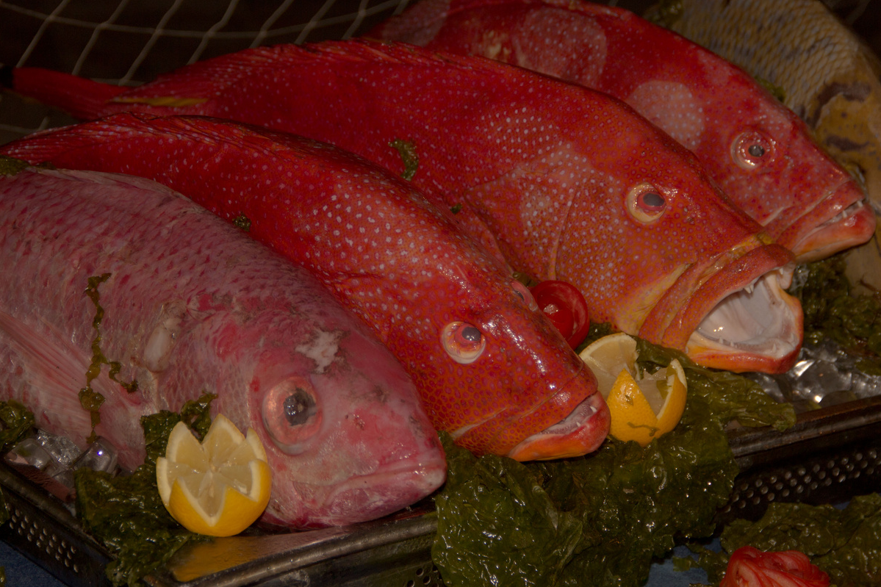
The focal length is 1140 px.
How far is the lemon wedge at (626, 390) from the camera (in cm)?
223.6
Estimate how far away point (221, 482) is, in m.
1.850
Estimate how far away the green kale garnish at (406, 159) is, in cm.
247.1
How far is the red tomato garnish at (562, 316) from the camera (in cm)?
231.1
